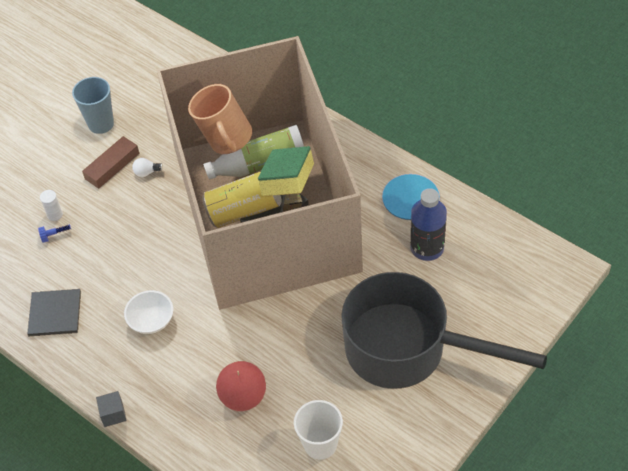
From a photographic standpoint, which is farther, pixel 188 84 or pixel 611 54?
pixel 611 54

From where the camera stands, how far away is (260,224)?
183.7 cm

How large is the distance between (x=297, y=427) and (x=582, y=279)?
580mm

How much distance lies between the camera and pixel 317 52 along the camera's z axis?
3378mm

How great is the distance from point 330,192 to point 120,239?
393 mm

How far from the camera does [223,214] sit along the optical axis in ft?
6.401

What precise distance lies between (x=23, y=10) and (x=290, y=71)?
0.695 m

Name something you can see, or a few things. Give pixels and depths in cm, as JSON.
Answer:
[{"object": "cylinder", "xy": [51, 205], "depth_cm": 209.2}, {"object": "bolt", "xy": [51, 231], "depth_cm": 209.1}]

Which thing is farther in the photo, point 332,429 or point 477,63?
point 477,63

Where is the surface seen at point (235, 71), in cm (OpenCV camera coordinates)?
(-14.3, -29.6, 208.8)

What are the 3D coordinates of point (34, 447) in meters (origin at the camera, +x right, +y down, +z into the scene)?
(-0.647, 0.492, 2.675)

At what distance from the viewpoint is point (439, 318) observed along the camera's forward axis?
191.2 cm

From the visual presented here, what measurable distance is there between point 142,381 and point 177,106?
20.48 inches

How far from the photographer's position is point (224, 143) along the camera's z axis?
203.4cm

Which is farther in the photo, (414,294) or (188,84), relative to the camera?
(188,84)

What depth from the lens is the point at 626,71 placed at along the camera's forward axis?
3.274m

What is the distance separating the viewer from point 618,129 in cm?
314.8

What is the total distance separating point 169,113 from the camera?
1975mm
